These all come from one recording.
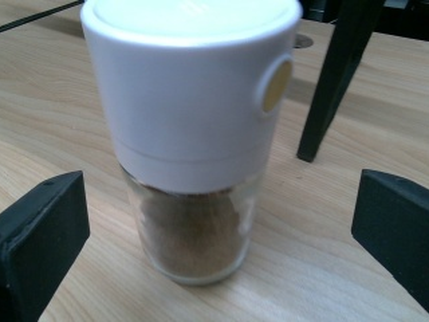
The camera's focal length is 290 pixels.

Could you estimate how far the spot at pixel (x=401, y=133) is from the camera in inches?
9 in.

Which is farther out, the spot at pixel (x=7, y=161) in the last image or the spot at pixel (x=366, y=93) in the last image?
The spot at pixel (x=366, y=93) in the last image.

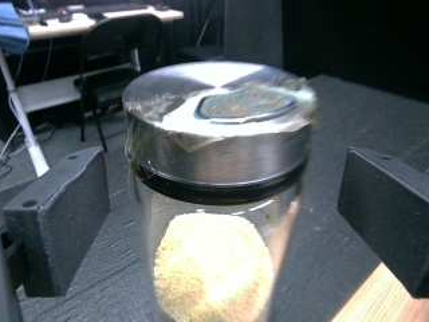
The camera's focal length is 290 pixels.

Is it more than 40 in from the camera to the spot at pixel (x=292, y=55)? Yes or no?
Yes.

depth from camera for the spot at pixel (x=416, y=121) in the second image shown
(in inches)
13 in.

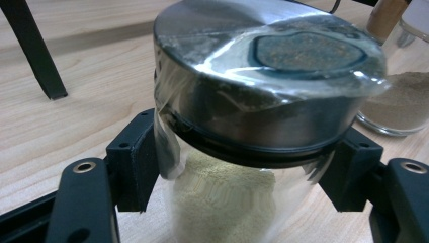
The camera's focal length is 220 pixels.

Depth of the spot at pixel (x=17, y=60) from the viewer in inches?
9 in.

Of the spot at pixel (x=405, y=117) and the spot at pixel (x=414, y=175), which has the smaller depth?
The spot at pixel (x=414, y=175).

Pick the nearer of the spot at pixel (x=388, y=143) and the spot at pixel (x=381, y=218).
The spot at pixel (x=381, y=218).

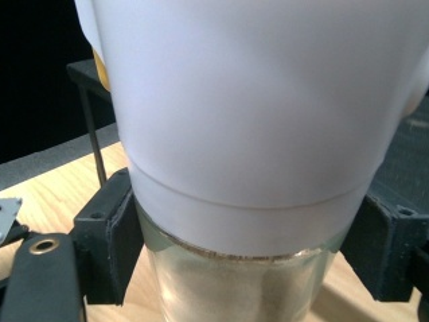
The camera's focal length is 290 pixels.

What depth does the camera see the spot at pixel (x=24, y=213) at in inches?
15 in.

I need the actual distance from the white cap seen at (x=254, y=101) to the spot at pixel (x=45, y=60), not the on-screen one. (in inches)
54 in.

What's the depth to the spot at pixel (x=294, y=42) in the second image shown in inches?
50 in.

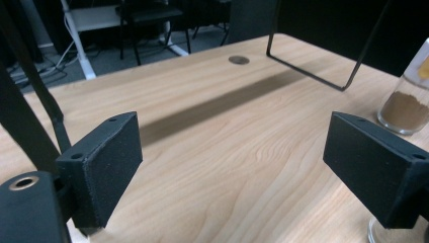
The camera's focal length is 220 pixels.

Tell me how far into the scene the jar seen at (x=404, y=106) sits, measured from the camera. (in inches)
11 in.

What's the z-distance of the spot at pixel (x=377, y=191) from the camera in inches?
3 in.

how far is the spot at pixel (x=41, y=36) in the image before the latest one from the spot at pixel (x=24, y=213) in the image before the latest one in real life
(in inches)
40 in.

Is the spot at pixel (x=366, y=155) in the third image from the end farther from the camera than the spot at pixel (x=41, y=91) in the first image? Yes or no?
No.

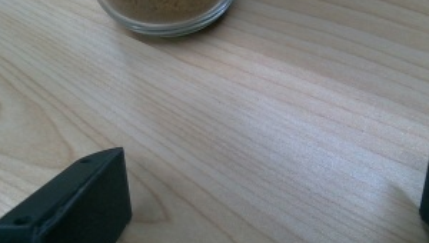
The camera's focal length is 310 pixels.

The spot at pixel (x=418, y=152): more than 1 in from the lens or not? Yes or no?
Yes.

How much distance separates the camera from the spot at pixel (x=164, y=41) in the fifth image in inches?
87 in.

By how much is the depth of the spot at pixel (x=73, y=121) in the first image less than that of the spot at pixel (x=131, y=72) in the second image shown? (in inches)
61 in.

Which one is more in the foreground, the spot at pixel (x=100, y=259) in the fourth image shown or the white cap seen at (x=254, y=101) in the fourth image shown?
The white cap seen at (x=254, y=101) in the fourth image shown.

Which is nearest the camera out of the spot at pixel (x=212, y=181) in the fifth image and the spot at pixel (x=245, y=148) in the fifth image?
The spot at pixel (x=212, y=181) in the fifth image.

